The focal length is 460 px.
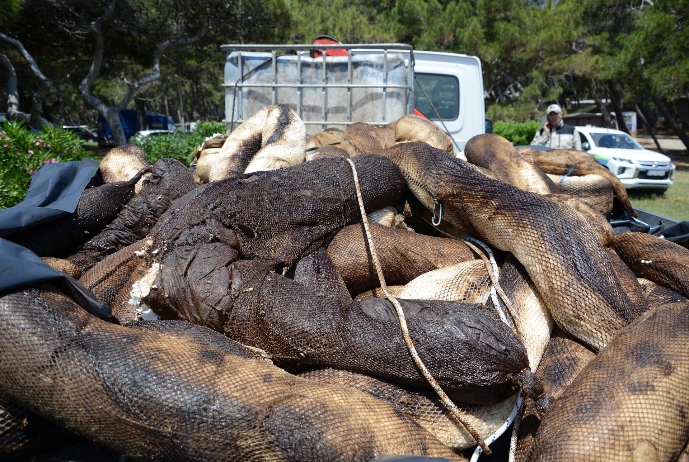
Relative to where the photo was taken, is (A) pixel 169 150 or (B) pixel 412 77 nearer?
(B) pixel 412 77

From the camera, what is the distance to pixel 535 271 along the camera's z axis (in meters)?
2.09

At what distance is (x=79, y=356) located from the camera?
1.56 m

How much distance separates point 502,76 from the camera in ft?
62.6

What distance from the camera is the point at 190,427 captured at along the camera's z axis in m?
1.47

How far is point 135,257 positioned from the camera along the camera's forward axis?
8.60 ft

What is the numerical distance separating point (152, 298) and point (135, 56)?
17581mm

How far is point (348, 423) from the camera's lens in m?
1.51

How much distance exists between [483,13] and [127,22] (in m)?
12.6

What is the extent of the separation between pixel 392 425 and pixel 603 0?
23.7 metres

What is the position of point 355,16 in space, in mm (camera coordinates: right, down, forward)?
(417, -8168, 17375)

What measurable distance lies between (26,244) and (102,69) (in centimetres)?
1913

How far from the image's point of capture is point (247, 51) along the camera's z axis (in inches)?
210

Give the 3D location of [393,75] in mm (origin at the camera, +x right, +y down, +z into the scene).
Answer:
(520, -1662, 4883)

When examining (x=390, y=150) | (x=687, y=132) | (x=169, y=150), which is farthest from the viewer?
(x=687, y=132)

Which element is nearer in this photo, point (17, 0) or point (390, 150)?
point (390, 150)

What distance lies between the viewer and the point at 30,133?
16.7 feet

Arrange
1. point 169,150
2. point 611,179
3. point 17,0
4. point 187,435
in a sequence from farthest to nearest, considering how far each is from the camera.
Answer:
1. point 17,0
2. point 169,150
3. point 611,179
4. point 187,435

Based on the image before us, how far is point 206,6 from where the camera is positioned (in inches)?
568

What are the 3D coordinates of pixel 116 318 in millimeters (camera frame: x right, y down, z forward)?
(-1055, 403, 2107)

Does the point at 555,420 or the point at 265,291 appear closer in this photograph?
the point at 555,420

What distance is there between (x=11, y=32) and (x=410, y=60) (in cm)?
1355

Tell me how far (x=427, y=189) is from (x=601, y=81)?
75.6 ft
